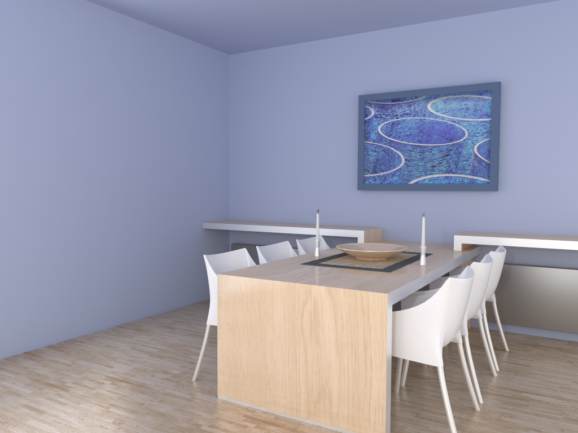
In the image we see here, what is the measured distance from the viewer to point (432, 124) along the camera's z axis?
14.5 ft

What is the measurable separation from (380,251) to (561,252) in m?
1.77

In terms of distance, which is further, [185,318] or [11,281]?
[185,318]

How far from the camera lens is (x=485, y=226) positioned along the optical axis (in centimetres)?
430

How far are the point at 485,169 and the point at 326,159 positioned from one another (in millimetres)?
1533

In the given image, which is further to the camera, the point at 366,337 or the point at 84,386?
the point at 84,386

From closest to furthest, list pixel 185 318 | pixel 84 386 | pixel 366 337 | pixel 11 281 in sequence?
pixel 366 337
pixel 84 386
pixel 11 281
pixel 185 318

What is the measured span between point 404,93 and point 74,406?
357 centimetres

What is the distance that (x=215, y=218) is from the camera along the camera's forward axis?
548 centimetres

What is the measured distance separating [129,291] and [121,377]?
55.0 inches

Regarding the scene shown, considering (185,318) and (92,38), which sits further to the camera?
(185,318)

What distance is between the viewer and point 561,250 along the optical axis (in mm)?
4009

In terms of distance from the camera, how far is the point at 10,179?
352cm

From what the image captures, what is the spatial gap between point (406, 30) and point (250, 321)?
320 centimetres

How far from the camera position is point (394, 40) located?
4.63m

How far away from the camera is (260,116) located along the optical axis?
17.8 feet

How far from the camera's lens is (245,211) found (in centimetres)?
558

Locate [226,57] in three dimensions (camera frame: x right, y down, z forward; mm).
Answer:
(-692, -1770, 5555)

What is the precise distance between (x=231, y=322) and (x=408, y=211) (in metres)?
2.42

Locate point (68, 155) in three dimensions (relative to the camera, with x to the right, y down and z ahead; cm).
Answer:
(-172, -47, 390)

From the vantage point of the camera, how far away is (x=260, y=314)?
2.69 metres

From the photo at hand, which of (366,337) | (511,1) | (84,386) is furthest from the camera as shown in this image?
(511,1)

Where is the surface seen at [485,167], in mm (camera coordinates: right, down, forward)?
(1651, -416, 4212)
